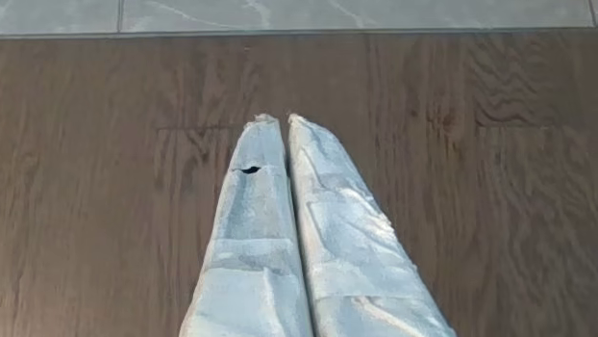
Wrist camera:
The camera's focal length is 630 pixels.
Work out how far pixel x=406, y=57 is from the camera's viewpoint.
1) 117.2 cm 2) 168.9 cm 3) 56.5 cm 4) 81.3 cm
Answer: 4
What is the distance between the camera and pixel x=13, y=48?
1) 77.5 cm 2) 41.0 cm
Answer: 1
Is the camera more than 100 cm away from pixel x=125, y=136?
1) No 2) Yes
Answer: 1
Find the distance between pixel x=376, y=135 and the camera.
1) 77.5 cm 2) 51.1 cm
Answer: 1
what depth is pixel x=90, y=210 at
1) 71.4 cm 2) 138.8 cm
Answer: 1
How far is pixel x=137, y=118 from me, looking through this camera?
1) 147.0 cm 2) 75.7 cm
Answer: 2
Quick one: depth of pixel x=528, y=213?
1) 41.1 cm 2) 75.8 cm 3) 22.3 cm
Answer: 2
